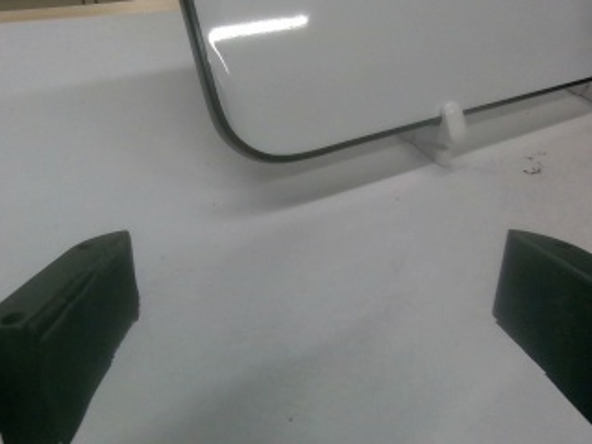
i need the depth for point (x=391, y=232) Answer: 20.5 cm
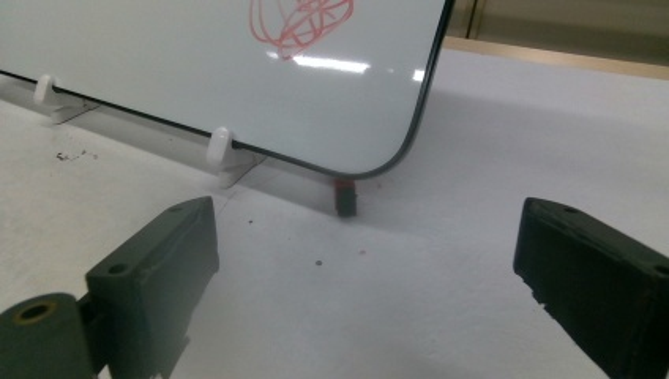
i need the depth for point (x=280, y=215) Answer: 19.0 cm
